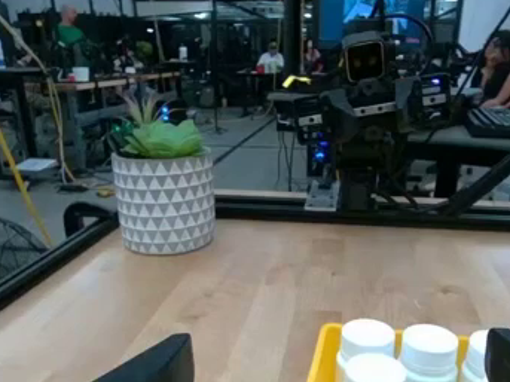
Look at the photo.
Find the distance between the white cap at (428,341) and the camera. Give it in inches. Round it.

roughly 12in

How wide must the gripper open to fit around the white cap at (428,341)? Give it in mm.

roughly 35mm

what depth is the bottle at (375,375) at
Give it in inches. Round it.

roughly 11in

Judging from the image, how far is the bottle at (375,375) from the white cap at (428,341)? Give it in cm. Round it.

roughly 6cm

